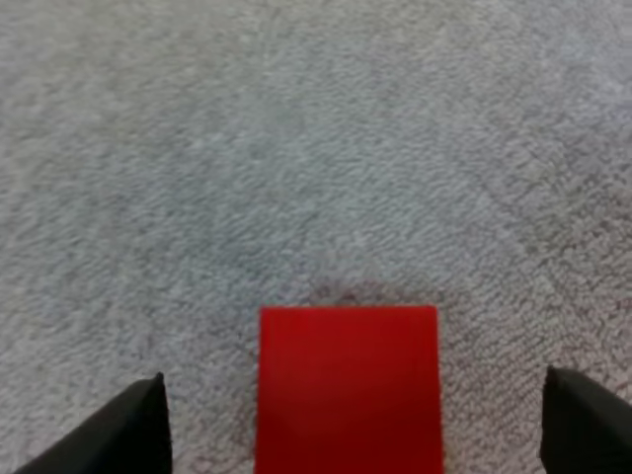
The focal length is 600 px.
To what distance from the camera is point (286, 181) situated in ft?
0.58

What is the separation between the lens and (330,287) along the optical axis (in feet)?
0.56

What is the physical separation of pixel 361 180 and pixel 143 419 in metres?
0.10

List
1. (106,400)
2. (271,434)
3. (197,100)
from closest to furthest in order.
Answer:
(271,434), (106,400), (197,100)

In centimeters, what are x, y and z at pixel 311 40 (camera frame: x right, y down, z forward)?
(-0.4, -6.4, 18.9)

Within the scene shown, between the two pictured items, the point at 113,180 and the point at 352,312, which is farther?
the point at 113,180

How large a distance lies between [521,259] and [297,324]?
0.08m

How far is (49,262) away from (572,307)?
0.15 meters

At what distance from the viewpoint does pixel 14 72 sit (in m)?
0.19

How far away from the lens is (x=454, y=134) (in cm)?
18.0

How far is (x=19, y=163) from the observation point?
181 millimetres

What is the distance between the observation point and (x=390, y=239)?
0.17 m

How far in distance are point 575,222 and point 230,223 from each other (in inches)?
3.90

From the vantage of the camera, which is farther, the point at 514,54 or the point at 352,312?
the point at 514,54

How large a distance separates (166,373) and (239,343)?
0.02 meters

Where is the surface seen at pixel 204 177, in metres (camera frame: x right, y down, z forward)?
(-0.035, -0.021, 0.179)

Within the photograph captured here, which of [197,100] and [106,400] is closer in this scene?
[106,400]

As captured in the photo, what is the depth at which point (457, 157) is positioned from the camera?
0.586 ft

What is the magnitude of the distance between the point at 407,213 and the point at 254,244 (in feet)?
0.15

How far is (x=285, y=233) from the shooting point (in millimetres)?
174

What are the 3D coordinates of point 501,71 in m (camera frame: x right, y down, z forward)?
(0.054, -0.053, 0.185)

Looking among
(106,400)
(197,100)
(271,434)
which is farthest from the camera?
(197,100)

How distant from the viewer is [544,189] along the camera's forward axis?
17.6 cm
